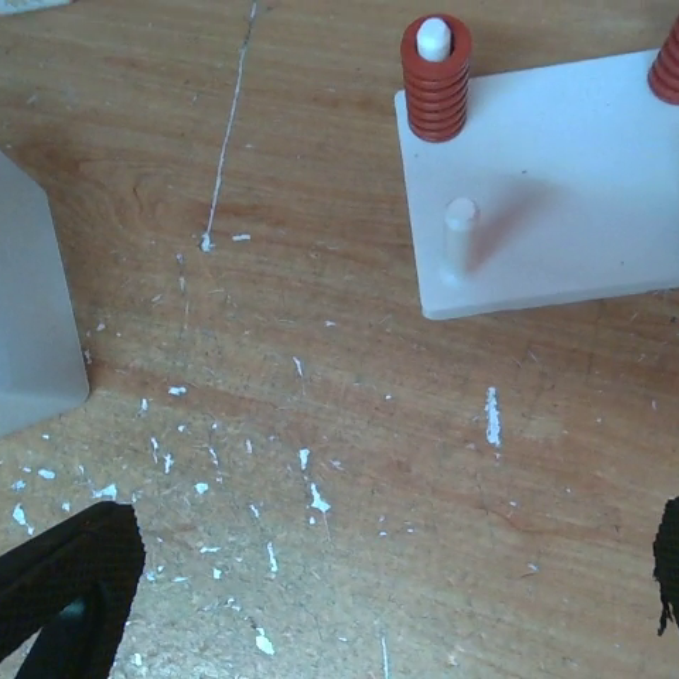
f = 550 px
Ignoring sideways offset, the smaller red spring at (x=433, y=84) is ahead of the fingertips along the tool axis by 185 mm.
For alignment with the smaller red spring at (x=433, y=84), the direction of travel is right.
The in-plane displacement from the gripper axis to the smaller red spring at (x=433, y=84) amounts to 13 mm to the right and 64 mm up.
